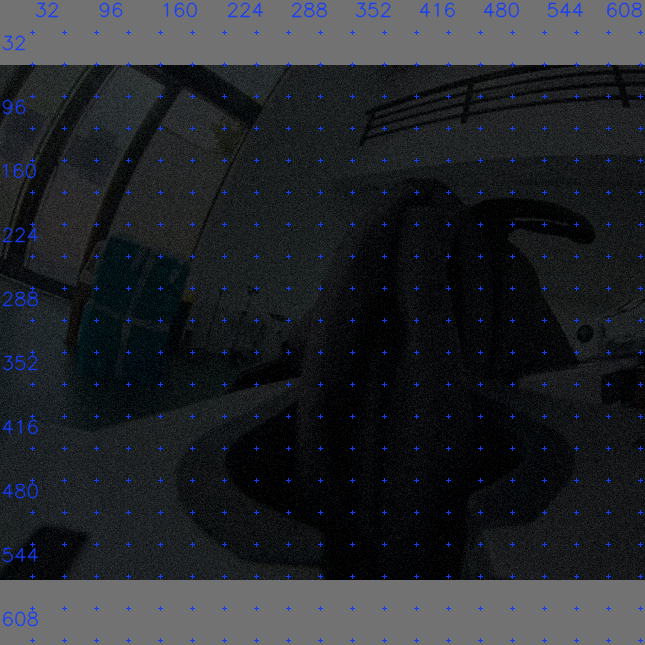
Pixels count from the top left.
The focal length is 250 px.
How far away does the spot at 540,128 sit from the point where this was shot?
Roughly 0.99 m.
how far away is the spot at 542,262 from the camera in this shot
Roughly 2.94 m.
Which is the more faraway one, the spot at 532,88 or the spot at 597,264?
The spot at 597,264.
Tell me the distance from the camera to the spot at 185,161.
Roughly 2.04 m.
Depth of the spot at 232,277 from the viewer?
Roughly 2.55 m.
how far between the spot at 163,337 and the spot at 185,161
Roughly 1.73 m.
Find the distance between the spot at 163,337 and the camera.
Roughly 1.56 m.
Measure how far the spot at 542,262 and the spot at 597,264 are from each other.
Roughly 0.87 m.
